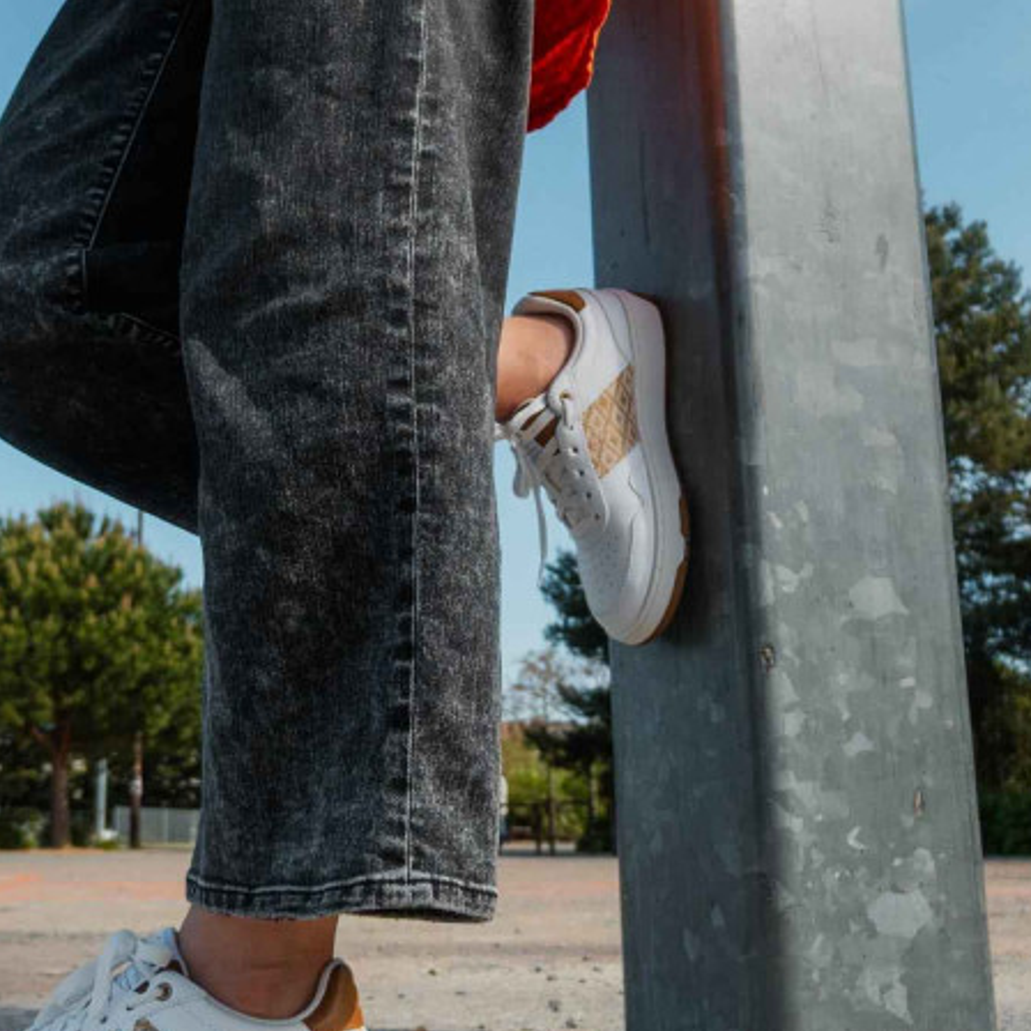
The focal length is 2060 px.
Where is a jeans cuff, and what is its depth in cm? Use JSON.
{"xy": [350, 898], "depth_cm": 111.1}
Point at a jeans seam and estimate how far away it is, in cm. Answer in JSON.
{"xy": [410, 304], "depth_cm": 116.6}
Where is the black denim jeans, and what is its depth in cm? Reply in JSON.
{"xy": [286, 304], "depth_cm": 116.3}
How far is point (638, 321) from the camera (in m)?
1.52
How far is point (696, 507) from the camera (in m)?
1.50
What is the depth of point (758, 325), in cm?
149.0
